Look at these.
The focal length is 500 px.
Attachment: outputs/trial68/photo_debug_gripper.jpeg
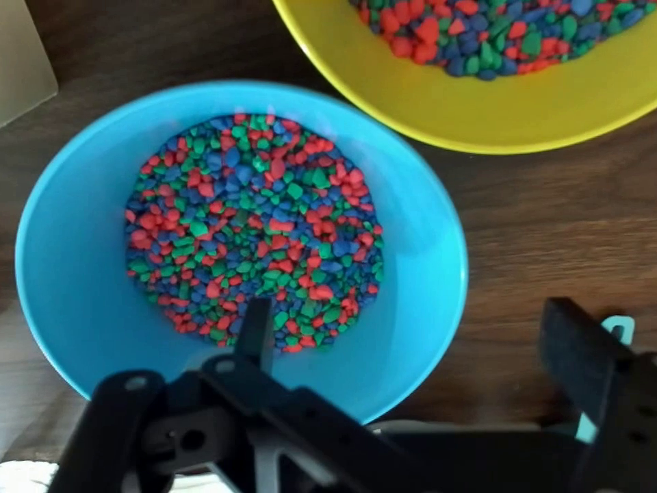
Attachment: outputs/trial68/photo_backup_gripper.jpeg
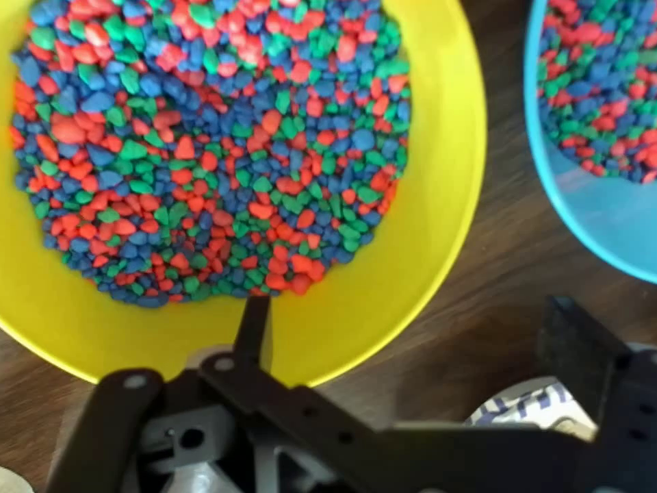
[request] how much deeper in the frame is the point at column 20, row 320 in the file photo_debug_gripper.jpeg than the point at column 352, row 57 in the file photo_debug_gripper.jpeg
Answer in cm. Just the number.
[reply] 10.5
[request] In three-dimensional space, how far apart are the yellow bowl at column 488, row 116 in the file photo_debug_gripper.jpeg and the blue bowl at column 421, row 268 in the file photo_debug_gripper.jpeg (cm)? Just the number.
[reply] 7.0
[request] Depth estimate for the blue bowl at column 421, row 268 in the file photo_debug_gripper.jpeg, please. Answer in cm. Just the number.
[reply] 22.0
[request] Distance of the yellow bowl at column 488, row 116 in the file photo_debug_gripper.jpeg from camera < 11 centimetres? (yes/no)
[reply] no
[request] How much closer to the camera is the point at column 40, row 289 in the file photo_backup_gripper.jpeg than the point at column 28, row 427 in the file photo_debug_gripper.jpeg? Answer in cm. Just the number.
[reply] 13.9
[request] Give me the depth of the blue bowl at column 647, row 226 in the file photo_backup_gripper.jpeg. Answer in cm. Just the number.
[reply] 20.6
